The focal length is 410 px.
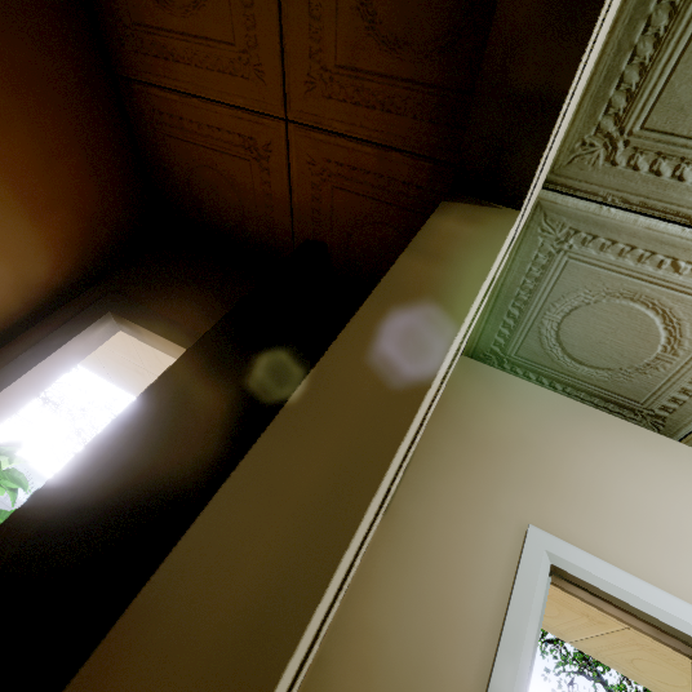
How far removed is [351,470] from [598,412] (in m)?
1.88

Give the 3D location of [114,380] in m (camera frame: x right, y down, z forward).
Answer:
(-3.11, 0.47, 5.45)

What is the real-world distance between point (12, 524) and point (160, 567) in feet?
1.37

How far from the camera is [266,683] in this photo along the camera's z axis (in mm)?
329

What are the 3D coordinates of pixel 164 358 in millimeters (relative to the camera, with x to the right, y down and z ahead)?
(-1819, 131, 4090)

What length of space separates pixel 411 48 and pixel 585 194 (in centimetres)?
74

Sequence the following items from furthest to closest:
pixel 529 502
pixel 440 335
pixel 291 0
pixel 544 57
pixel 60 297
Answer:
pixel 60 297 > pixel 529 502 > pixel 291 0 > pixel 544 57 > pixel 440 335

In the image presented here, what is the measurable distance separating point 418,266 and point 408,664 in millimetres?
1253

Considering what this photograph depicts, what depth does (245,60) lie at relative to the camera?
1668 mm

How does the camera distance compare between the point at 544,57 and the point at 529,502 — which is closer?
the point at 544,57

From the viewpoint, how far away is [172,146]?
2161 millimetres

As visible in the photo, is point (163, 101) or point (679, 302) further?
point (163, 101)

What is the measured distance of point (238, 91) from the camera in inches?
69.8

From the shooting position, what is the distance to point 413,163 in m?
1.61

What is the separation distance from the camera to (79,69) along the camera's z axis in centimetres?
189

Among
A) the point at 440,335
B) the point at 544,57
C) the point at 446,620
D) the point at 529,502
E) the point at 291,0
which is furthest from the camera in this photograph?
the point at 529,502

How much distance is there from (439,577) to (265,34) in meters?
2.07

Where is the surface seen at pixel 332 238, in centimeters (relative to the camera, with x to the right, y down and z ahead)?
(-7, -52, 204)

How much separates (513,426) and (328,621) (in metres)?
1.53

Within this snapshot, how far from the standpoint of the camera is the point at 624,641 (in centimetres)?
330

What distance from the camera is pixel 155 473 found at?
0.79 meters

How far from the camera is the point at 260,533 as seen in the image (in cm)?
41
